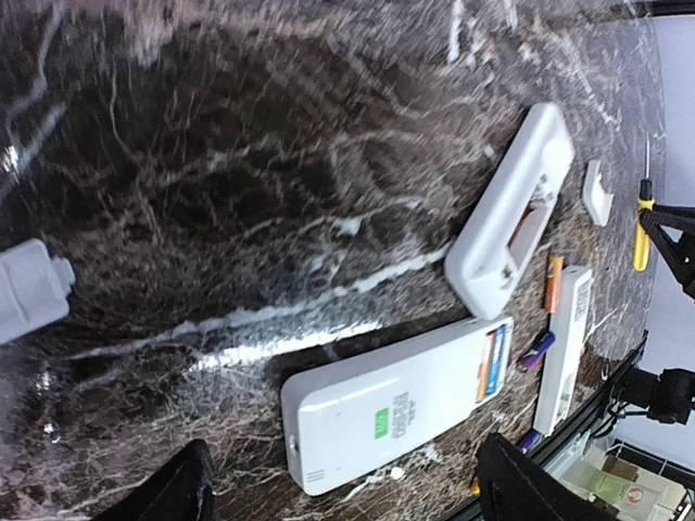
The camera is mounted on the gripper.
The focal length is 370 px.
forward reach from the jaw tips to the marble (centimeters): 5.5
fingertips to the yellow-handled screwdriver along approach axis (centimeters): 21.3
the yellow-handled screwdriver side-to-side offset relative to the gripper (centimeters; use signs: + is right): 29.5
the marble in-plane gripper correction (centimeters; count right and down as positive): -2.9, -6.6
